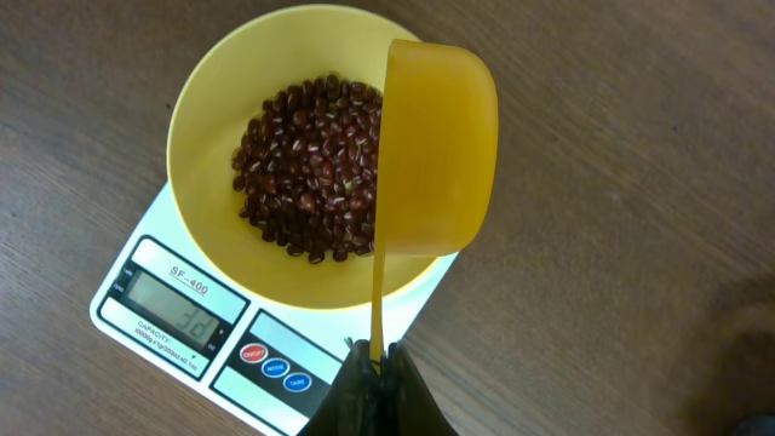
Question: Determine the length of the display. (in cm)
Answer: approximately 5 cm

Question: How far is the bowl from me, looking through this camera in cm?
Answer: approximately 17 cm

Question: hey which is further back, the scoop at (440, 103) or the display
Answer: the display

